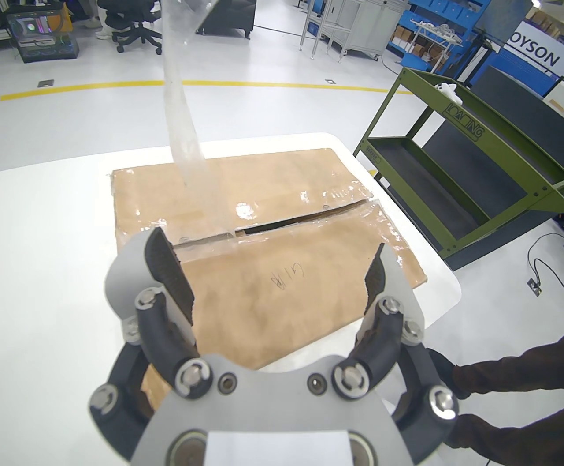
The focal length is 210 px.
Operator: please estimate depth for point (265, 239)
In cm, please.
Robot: About 22.4cm.
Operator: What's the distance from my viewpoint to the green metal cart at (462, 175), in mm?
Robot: About 1108mm.
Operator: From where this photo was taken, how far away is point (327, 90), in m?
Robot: About 2.524m.
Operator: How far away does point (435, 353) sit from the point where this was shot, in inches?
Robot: About 37.5in.
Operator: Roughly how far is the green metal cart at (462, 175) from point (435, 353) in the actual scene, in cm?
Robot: About 94.6cm.
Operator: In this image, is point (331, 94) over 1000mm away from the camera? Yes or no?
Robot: Yes.
